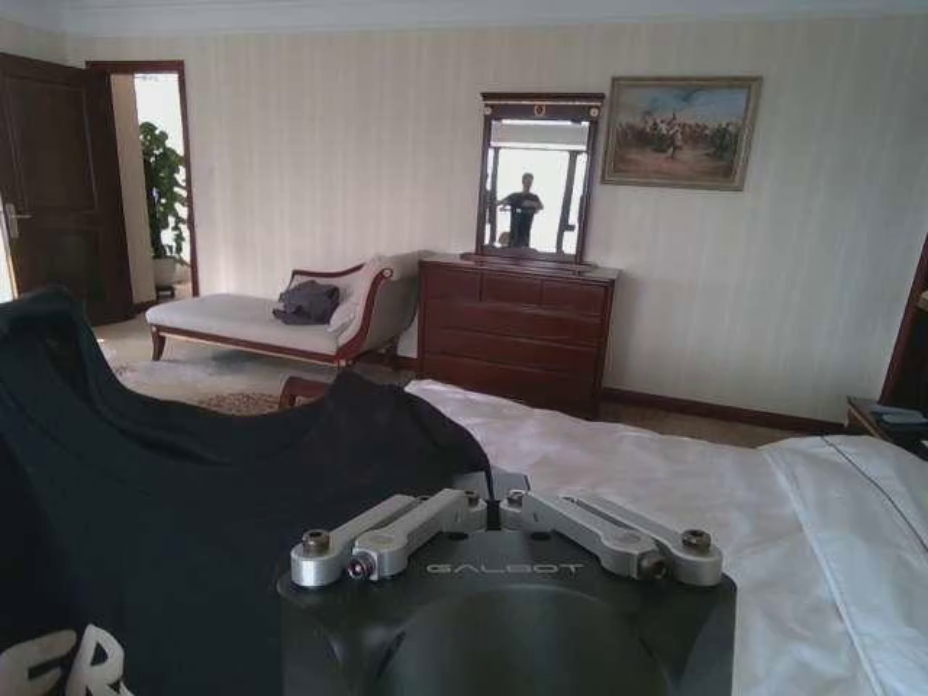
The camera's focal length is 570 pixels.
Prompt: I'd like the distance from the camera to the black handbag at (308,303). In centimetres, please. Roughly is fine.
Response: 371 cm

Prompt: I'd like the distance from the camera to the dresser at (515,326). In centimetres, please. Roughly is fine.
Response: 337 cm

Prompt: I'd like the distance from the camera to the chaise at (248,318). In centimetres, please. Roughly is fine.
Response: 380 cm

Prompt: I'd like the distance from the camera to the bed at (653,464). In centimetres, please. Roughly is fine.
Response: 157 cm

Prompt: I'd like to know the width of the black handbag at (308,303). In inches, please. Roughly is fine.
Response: 11 in

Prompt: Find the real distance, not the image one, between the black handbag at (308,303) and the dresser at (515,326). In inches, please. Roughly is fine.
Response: 54 in

